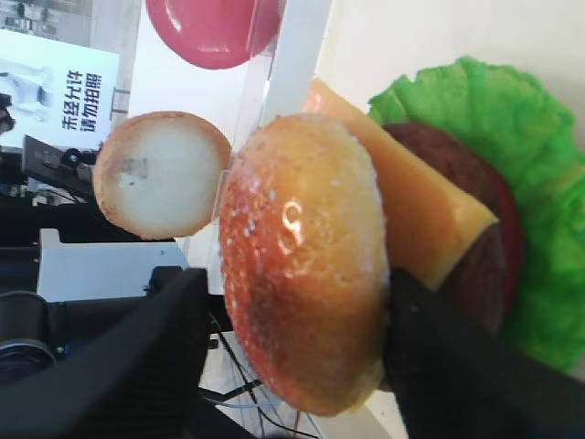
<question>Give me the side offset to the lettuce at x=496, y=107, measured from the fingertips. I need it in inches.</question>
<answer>right by 2.5 inches</answer>
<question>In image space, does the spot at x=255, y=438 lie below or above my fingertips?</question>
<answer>below</answer>
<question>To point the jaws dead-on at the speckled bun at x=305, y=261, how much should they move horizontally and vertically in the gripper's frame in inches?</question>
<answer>right by 0.1 inches; up by 0.8 inches</answer>
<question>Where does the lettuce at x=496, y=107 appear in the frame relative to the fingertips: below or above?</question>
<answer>above</answer>
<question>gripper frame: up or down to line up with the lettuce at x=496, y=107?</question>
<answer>up</answer>
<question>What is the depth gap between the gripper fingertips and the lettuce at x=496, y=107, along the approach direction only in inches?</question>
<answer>1.4 inches</answer>
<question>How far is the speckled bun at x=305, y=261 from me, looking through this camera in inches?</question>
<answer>3.9 inches</answer>
